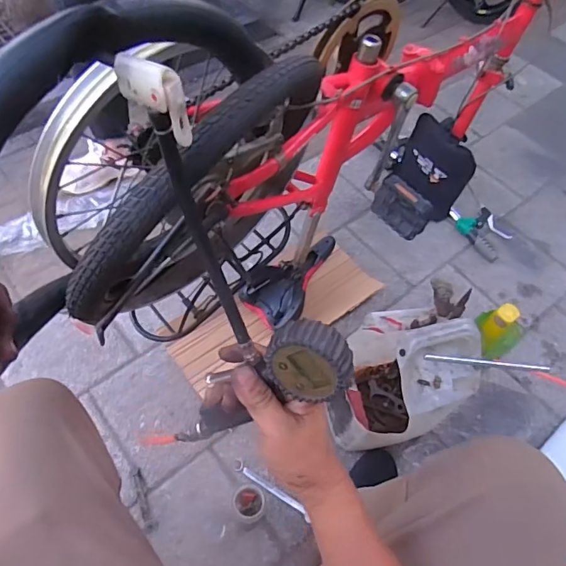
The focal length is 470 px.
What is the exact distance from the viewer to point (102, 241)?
0.378 m

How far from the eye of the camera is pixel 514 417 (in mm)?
1004

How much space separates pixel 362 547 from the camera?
385mm

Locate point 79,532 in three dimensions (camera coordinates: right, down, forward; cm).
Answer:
(-20.1, 24.7, 46.2)

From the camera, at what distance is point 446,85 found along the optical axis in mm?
1394

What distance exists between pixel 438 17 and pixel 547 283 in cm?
120.1

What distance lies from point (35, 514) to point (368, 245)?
0.951m

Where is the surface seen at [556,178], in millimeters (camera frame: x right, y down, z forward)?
(800, -305, 1370)

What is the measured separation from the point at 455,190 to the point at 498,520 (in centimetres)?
91.1

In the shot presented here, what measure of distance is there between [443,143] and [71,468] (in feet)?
3.459

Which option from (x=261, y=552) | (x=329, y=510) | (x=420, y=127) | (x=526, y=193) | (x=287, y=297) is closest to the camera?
(x=329, y=510)

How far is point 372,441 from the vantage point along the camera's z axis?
81.9cm

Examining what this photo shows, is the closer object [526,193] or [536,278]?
[536,278]

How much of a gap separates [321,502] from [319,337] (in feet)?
0.481

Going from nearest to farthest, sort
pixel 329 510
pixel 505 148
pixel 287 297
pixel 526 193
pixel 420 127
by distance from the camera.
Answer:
1. pixel 329 510
2. pixel 287 297
3. pixel 420 127
4. pixel 526 193
5. pixel 505 148

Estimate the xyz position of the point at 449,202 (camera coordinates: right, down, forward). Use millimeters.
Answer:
(439, -211, 1230)

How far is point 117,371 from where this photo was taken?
1.005 meters

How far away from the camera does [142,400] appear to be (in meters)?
0.967

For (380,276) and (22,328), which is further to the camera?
(380,276)

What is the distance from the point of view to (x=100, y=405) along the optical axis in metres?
0.957

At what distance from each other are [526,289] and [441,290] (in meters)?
0.492

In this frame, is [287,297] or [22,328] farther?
[287,297]

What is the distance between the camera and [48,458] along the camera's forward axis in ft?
1.614
